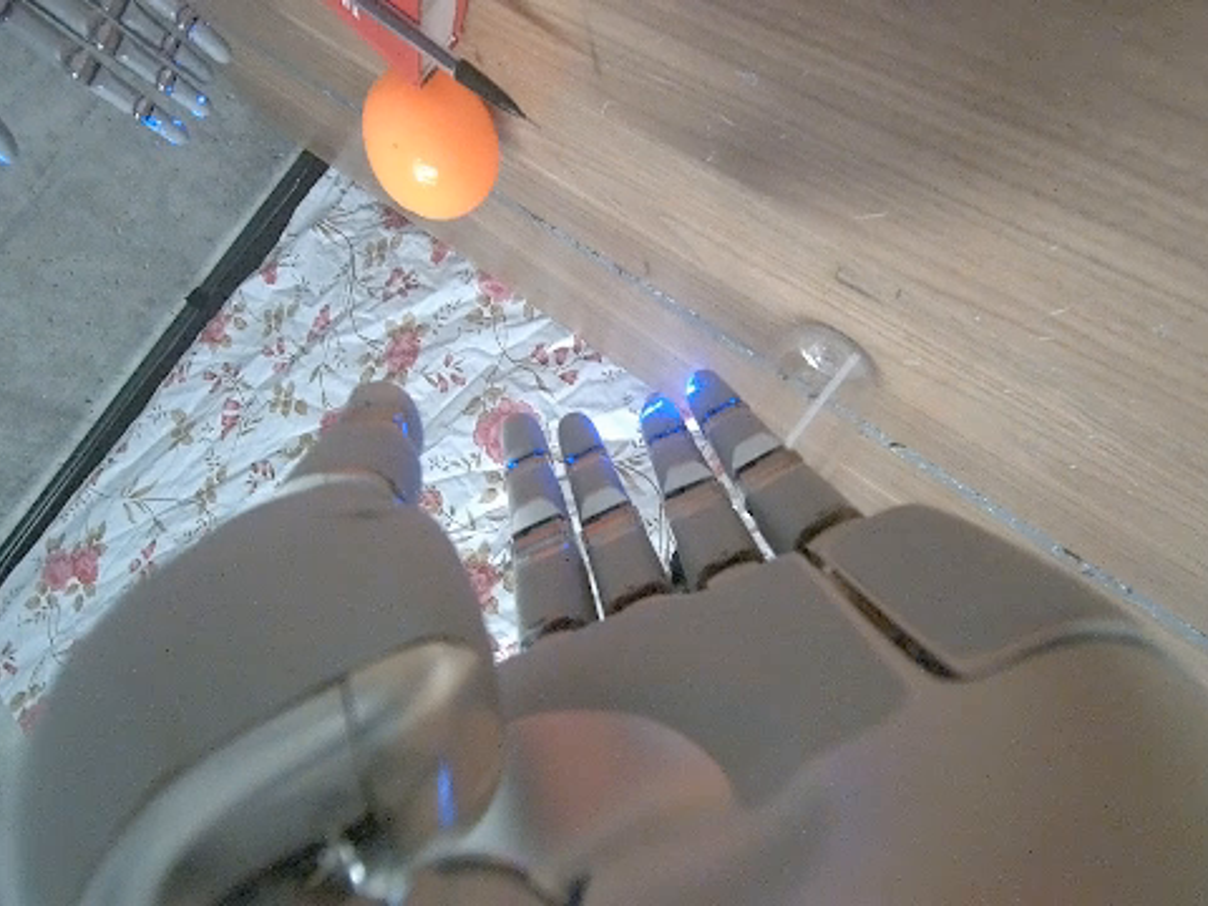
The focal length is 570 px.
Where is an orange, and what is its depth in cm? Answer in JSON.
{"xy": [429, 124], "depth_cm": 30.1}
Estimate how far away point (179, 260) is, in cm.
84.8
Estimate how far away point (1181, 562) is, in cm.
26.2
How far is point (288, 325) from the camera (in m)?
0.804
